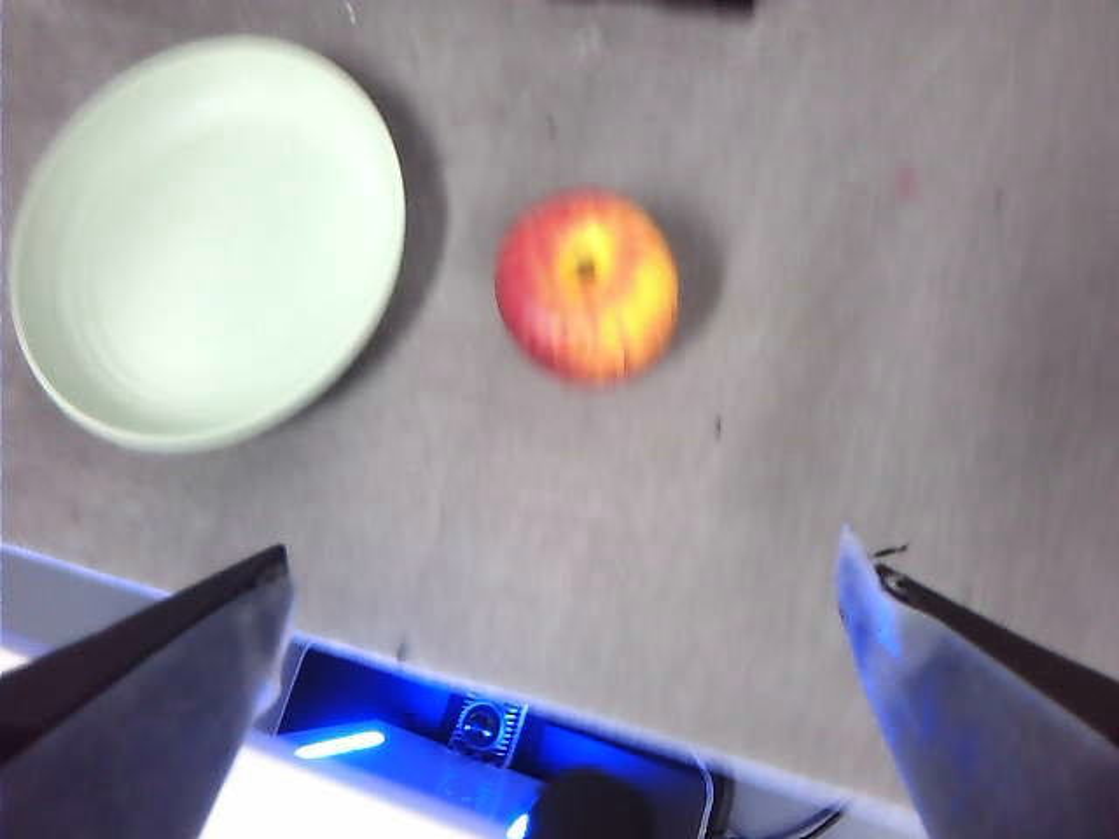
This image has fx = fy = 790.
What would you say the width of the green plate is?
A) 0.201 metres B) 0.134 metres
A
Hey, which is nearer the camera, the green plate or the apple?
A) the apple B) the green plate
A
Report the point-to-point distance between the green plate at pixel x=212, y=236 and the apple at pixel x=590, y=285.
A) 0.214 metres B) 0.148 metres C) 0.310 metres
A
